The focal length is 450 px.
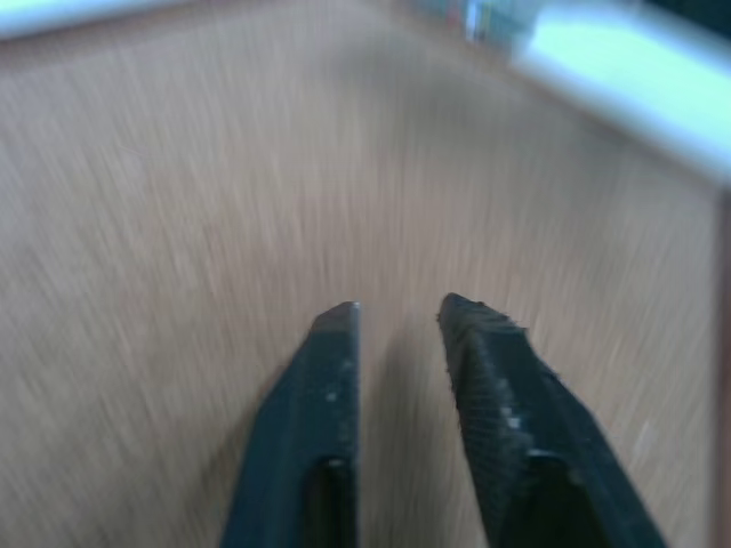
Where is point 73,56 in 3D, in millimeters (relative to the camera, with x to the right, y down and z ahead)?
(-118, -91, 179)

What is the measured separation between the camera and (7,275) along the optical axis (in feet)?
0.375

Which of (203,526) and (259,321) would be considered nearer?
(203,526)

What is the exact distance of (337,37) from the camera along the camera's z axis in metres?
0.252

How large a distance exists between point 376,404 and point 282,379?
1.85 inches

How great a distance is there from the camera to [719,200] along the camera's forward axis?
249mm

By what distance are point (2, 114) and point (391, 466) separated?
0.555 ft

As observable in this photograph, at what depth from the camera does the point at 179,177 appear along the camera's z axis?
0.501 ft

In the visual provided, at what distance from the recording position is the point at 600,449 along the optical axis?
6.2 centimetres

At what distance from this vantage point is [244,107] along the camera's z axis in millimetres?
189

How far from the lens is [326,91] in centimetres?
21.3

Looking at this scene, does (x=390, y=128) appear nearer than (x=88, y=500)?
No

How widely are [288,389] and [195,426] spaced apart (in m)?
0.047

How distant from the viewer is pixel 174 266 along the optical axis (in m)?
0.129

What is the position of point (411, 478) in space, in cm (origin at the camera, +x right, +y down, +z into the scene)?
(1.1, 4.5, 10.2)

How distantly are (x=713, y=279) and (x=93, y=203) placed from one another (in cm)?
24.9

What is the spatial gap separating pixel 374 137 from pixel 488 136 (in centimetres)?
6.5

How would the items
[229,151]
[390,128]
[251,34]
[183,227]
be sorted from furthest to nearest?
[251,34] → [390,128] → [229,151] → [183,227]

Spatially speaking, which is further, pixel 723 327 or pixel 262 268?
pixel 723 327

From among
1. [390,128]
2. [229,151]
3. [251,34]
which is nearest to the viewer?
[229,151]

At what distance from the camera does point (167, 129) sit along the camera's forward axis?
167mm

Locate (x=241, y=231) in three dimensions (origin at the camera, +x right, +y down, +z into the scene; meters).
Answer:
(-0.039, -0.016, 0.145)

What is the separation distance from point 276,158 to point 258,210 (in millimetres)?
31
